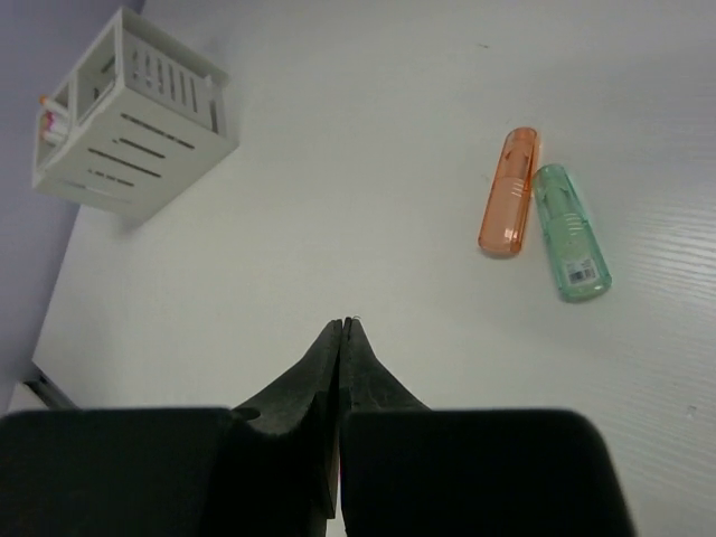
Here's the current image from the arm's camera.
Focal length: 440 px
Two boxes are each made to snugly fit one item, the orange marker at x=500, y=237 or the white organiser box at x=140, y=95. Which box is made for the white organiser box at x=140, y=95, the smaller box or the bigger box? The bigger box.
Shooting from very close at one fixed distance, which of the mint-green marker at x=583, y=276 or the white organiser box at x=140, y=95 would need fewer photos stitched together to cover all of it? The mint-green marker.
